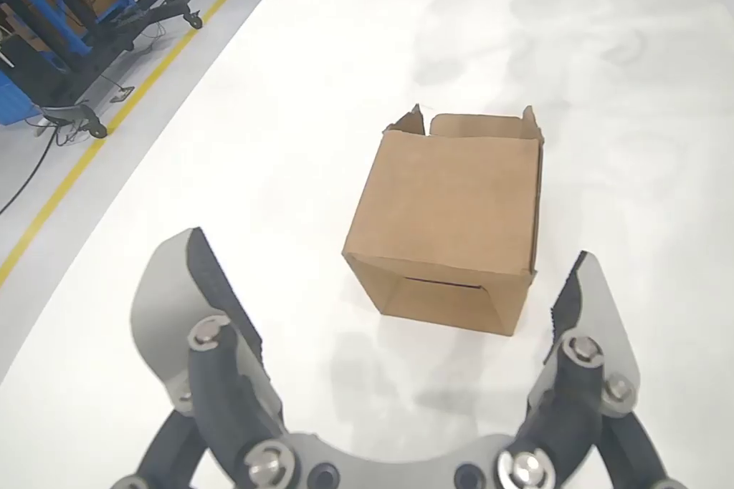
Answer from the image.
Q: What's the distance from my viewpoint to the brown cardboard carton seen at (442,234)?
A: 15.5 cm
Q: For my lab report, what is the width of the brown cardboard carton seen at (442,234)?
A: 8.4 cm
